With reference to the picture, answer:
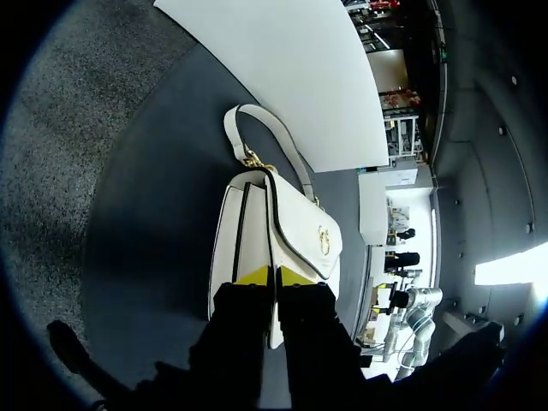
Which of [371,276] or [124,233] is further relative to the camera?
[371,276]

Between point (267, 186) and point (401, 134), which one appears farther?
point (401, 134)

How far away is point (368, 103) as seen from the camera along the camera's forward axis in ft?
0.547

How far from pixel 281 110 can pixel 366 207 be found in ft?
2.557

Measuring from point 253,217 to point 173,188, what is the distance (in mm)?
66

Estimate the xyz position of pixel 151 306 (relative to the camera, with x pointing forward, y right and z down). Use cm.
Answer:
(9.5, -9.0, 7.6)

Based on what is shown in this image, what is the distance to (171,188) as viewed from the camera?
0.122 metres

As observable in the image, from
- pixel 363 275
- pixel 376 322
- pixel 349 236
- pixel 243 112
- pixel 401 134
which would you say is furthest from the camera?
pixel 376 322

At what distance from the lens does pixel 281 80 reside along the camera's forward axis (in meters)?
0.167

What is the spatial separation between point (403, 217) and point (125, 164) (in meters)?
6.064

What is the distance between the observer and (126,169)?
0.299ft

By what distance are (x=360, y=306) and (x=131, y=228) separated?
1469 millimetres

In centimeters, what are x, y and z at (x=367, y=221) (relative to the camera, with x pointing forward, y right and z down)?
(80.0, 45.9, 8.4)

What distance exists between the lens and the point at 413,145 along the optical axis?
2.782m

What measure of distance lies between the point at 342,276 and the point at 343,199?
0.255 metres

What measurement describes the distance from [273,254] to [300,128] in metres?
0.188

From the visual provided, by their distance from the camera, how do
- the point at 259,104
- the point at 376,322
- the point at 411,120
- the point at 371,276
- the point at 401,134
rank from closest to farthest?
1. the point at 259,104
2. the point at 371,276
3. the point at 411,120
4. the point at 401,134
5. the point at 376,322

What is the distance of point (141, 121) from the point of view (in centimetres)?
9.7

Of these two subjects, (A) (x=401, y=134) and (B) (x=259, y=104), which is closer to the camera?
(B) (x=259, y=104)

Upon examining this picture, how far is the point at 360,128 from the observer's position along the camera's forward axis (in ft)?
0.675

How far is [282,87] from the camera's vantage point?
177 millimetres

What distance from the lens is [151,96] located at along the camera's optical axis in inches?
3.95

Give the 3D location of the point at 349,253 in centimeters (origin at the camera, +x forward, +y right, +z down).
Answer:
(61.9, 28.4, 18.2)
